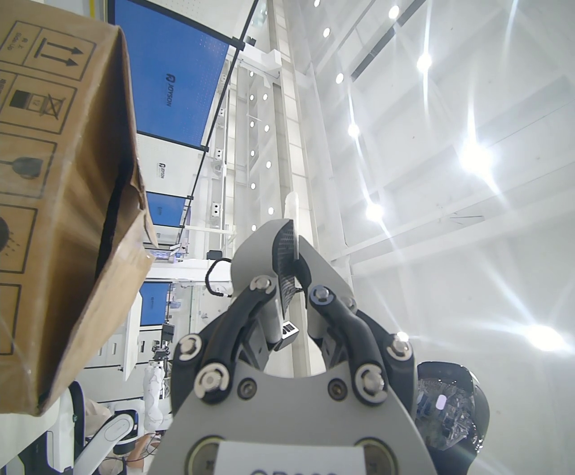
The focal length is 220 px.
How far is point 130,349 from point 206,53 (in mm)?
2546

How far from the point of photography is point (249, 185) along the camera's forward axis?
7.220m

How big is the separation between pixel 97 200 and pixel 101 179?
16 millimetres

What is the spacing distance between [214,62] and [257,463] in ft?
8.870

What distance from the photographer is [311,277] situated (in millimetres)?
101

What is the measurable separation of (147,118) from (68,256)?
3.153 metres

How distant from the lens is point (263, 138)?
689.2cm

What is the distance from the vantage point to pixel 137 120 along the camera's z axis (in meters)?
2.432

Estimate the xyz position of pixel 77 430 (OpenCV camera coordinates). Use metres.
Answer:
(-1.438, 1.279, 1.243)

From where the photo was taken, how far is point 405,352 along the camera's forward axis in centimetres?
6.7

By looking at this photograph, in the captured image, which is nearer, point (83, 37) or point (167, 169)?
point (83, 37)

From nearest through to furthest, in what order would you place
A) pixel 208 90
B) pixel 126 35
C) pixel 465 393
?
pixel 465 393, pixel 126 35, pixel 208 90

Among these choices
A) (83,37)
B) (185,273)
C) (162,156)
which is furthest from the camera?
(185,273)

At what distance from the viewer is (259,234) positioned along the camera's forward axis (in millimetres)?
112

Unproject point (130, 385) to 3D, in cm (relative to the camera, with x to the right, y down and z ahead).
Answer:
(-182.0, 164.3, 225.6)

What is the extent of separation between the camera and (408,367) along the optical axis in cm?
6.3

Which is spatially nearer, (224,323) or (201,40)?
(224,323)

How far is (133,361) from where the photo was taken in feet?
5.180

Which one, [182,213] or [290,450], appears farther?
[182,213]

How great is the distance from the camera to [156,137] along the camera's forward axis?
8.869 ft

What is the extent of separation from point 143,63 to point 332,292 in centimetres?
284.4

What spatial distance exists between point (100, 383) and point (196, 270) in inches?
146.70

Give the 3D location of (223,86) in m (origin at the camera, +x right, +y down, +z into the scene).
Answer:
(-0.737, -1.609, 2.211)
